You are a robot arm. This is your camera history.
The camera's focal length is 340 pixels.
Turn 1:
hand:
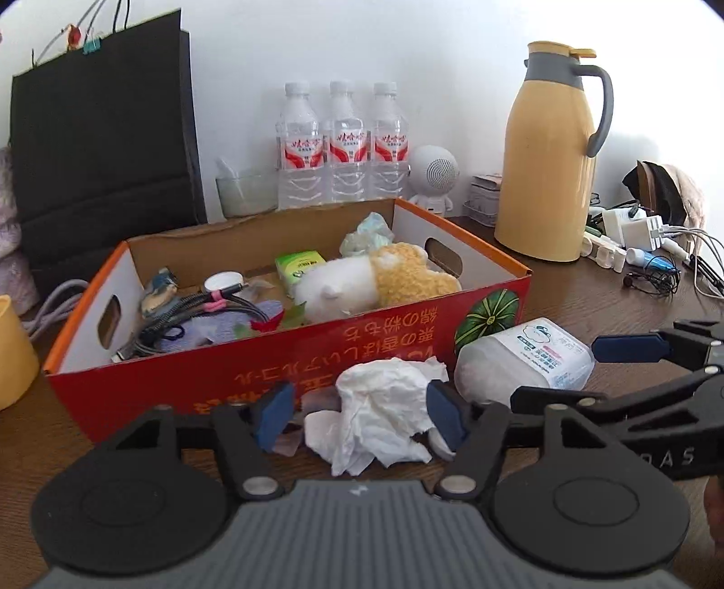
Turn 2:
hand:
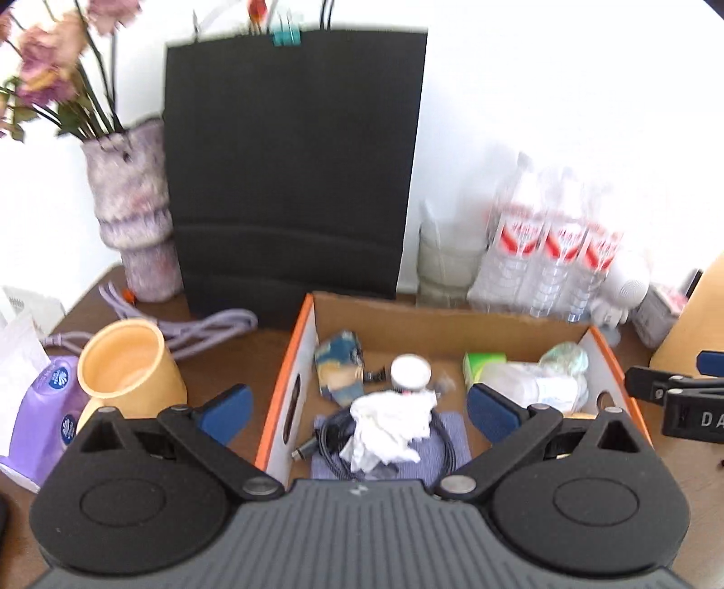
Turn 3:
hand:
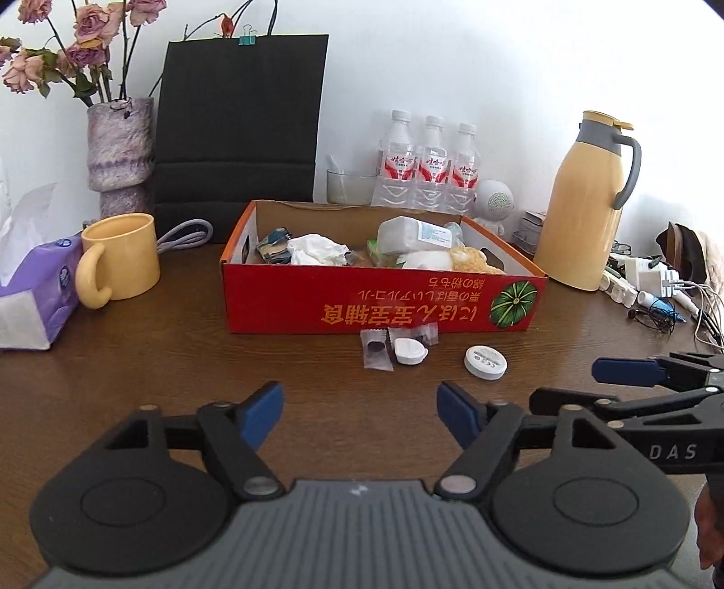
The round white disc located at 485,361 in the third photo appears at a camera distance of 29 cm.
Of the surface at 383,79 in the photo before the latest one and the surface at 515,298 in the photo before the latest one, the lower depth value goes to the surface at 383,79 in the photo before the latest one.
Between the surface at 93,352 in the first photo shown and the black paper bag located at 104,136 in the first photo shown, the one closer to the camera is the surface at 93,352 in the first photo shown.
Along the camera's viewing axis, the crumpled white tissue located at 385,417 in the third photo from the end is 17 cm out.
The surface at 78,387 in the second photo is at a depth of 22 cm.
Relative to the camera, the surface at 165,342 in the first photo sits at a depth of 25 cm.
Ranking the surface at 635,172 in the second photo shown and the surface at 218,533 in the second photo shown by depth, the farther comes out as the surface at 635,172 in the second photo shown.
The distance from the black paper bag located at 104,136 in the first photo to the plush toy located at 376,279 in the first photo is 34 cm.
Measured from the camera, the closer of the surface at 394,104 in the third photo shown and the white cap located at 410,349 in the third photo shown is the white cap located at 410,349 in the third photo shown.
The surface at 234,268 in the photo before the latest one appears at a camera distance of 36 cm.
